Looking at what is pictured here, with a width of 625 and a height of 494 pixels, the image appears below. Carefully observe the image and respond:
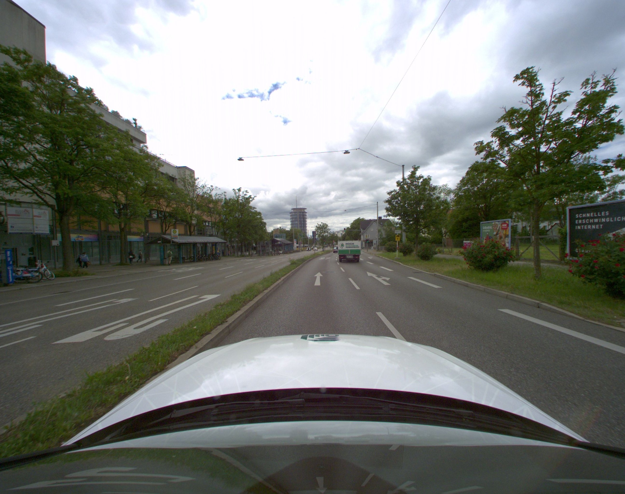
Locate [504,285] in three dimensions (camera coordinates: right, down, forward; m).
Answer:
(6.41, 1.35, 8.01)

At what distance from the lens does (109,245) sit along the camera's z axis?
29.5 metres

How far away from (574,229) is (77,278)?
29.0 m

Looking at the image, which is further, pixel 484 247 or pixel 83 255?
pixel 83 255

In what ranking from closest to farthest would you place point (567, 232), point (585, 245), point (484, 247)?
point (585, 245) < point (484, 247) < point (567, 232)

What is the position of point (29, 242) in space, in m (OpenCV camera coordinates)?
(-26.66, -0.33, 21.67)

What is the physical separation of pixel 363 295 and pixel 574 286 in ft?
20.0

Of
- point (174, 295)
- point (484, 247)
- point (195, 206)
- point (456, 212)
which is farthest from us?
point (456, 212)

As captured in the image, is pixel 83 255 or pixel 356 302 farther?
pixel 83 255

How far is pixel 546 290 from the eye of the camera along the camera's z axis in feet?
21.4

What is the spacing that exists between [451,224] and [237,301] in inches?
2569

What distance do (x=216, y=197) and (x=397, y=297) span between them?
41.5 meters

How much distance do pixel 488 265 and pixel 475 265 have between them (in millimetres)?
735

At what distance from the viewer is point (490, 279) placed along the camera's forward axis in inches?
349

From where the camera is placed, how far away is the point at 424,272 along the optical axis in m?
13.2

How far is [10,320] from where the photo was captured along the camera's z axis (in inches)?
242

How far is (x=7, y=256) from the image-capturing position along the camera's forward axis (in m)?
11.8

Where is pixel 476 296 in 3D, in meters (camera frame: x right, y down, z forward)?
(4.65, 1.47, 6.81)

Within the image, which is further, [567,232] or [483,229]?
[483,229]

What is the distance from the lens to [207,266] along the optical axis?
25.6 m

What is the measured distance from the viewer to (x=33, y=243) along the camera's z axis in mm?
21883

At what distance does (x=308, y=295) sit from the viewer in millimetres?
7482

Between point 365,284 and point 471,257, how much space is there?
5.71 metres
